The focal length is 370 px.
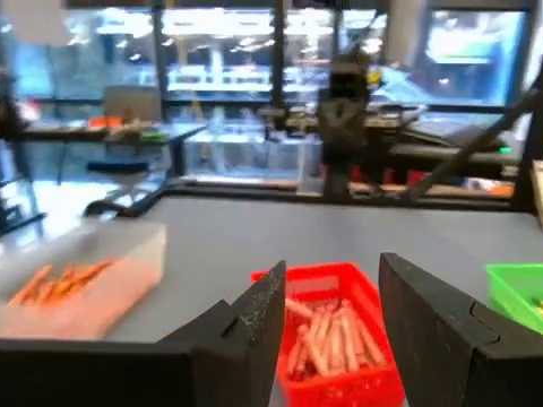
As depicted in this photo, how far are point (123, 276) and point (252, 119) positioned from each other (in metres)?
3.219

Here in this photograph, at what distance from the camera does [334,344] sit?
31.8 cm

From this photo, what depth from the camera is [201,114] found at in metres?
3.503

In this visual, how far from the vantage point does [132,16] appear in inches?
128.91

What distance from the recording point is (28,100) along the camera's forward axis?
3.515 metres

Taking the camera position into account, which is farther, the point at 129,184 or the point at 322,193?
the point at 129,184

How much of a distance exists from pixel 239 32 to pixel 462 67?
79.30 inches

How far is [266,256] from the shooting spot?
52.7cm

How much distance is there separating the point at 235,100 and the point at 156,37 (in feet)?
2.853

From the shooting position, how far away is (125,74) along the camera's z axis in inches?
135.26

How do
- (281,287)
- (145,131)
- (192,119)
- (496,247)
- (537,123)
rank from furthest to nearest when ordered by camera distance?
(192,119) > (145,131) > (537,123) > (496,247) > (281,287)

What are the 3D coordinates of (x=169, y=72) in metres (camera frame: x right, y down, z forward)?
(-0.939, -1.204, 3.429)

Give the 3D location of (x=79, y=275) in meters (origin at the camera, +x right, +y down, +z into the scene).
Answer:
(-0.222, 0.084, 0.435)

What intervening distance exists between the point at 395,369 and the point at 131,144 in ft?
6.732

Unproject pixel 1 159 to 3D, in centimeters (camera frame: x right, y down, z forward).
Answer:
(-172.6, -27.9, 242.3)

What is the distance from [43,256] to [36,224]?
276.8 centimetres

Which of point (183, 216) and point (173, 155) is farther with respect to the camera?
point (173, 155)

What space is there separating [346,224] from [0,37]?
12.743 ft

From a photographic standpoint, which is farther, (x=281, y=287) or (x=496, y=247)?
(x=496, y=247)

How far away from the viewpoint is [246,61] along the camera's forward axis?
10.972 feet

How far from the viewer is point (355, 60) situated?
0.578 meters

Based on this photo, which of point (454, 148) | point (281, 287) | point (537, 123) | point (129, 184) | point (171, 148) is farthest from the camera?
point (129, 184)

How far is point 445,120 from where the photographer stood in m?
1.292
